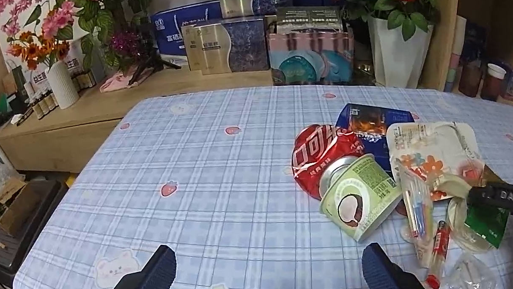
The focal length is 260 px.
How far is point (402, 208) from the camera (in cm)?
28.8
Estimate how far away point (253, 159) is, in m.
0.39
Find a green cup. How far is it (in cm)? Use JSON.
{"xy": [364, 195], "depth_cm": 22.8}
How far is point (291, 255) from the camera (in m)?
0.27
